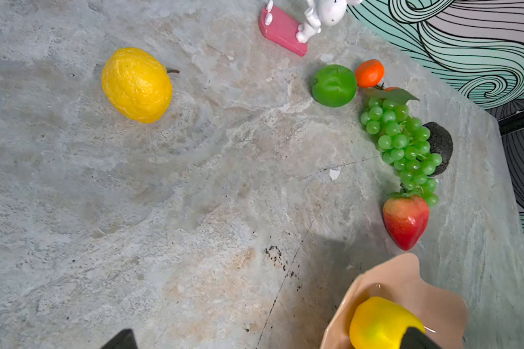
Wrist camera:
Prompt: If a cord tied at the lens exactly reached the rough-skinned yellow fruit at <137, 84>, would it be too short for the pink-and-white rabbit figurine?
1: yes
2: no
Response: 1

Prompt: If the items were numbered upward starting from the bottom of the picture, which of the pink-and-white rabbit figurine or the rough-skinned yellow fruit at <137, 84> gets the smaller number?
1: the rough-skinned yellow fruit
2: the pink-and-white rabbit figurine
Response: 1

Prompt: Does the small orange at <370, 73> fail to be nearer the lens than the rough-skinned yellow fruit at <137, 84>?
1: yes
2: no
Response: 1

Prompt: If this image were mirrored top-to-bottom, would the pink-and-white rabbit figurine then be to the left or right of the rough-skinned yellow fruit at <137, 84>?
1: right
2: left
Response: 1

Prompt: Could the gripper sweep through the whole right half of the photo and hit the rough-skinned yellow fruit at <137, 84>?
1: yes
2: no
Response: 2

